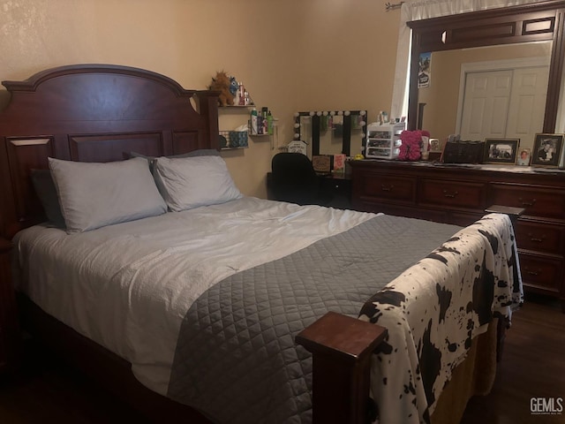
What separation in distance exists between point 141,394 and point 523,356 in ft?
6.47

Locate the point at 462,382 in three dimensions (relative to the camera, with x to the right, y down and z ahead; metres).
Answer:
(0.71, 0.68, 1.61)

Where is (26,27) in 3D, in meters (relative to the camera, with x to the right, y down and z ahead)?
(-1.41, -1.01, 2.24)

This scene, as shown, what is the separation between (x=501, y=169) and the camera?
9.29ft

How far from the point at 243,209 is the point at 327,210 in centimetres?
53

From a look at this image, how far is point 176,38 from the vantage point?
2.99m

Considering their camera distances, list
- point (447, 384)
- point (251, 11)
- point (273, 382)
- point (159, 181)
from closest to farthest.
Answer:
1. point (273, 382)
2. point (447, 384)
3. point (159, 181)
4. point (251, 11)

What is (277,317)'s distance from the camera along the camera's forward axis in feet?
3.78

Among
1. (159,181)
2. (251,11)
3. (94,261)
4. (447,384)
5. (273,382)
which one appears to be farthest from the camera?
(251,11)

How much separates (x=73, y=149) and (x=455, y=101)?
2.86 m

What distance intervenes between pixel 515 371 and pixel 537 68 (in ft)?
7.25

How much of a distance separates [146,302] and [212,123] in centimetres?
199

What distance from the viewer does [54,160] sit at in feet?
7.06

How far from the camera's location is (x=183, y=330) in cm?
129

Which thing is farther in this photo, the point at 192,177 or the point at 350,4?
the point at 350,4

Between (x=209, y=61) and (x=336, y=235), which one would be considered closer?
(x=336, y=235)

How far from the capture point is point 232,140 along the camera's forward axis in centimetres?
348

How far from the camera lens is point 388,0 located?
351cm

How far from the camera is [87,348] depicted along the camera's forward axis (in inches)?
69.5

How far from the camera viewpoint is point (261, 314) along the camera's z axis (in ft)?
3.88

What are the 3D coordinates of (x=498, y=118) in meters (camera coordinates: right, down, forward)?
(1.68, -0.73, 3.17)

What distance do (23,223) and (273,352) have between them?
1841mm
